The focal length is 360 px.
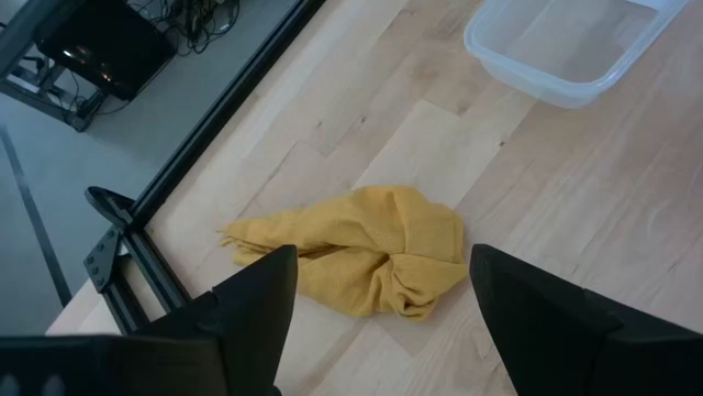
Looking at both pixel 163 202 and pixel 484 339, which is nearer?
pixel 484 339

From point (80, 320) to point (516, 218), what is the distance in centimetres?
49.6

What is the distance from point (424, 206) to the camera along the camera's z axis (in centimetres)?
25.9

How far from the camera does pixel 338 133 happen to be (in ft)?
1.231

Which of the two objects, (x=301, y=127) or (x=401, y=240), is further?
(x=301, y=127)

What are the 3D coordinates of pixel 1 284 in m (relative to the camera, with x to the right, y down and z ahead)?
(-2.180, 0.514, 2.180)

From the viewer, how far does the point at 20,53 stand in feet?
7.095

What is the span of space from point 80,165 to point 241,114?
8.235 feet

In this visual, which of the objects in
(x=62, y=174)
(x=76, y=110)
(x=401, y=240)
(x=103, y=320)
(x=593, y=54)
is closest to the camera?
(x=401, y=240)

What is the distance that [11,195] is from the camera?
8.334 ft

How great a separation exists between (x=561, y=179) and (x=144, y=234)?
453 mm

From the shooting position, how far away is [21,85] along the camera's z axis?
2579 mm

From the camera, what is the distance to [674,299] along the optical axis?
8.78 inches

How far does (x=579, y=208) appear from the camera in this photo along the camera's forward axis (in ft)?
0.861

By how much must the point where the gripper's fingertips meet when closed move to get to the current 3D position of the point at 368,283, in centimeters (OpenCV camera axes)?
(0.1, 4.3, 16.0)

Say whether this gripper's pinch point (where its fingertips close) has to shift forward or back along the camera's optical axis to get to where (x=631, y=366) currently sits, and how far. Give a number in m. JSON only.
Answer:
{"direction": "back", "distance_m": 0.057}

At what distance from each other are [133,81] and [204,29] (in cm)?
60.7

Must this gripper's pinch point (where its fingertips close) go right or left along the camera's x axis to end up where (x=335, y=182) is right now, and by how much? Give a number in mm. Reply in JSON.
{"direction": "left", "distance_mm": 29}

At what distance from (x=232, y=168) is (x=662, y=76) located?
1.361 ft

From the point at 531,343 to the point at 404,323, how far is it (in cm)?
21.7

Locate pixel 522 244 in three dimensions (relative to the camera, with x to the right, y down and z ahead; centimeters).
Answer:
(12.8, 3.3, 26.9)

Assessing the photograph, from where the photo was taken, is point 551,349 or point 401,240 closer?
point 551,349

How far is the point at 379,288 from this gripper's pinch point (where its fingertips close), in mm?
161

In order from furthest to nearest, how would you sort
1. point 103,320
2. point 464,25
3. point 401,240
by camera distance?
point 103,320 > point 464,25 > point 401,240

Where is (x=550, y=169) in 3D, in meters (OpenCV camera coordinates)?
(0.155, -0.025, 0.279)

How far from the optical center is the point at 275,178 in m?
0.390

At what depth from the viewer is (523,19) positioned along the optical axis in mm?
334
